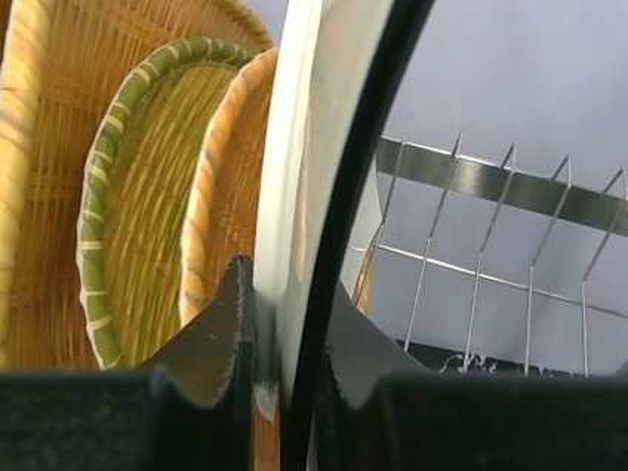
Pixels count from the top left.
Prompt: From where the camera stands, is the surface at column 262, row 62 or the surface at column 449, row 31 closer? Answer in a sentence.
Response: In the comparison between the surface at column 262, row 62 and the surface at column 449, row 31, the closer to the camera is the surface at column 262, row 62.

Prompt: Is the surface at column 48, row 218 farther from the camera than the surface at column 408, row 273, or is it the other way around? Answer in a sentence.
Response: Between the surface at column 48, row 218 and the surface at column 408, row 273, the one lying at greater depth is the surface at column 408, row 273.

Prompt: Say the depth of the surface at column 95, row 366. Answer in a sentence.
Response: The estimated depth of the surface at column 95, row 366 from the camera is 196 millimeters.

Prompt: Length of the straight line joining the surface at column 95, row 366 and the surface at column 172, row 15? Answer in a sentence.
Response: Between the surface at column 95, row 366 and the surface at column 172, row 15, the distance is 140 millimeters.

